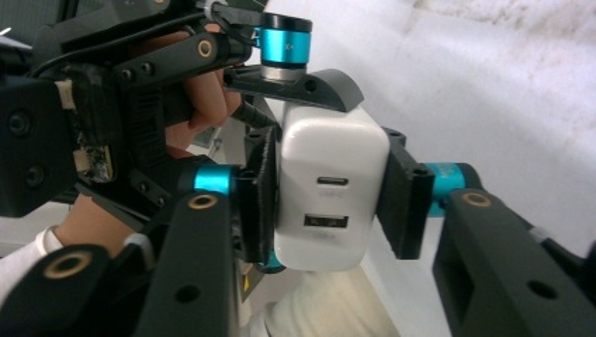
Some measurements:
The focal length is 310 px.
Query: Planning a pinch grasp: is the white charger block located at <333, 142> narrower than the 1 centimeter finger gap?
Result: nope
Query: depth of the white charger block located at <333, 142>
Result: 7.7 centimeters
